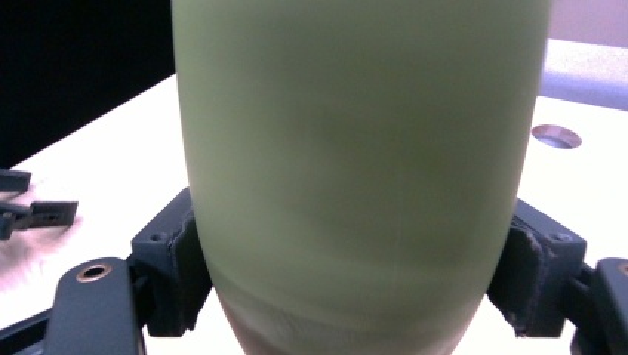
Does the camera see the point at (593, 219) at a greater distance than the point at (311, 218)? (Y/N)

Y.

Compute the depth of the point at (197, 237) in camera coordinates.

It's 0.078 metres away.

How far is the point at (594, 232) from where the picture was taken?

Estimated at 0.268 metres.

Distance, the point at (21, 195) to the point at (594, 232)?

Straight line: 0.565 metres.

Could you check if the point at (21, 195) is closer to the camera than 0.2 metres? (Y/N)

N.

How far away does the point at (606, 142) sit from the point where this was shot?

That's 0.346 metres.

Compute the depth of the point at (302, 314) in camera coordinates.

Around 0.063 metres.

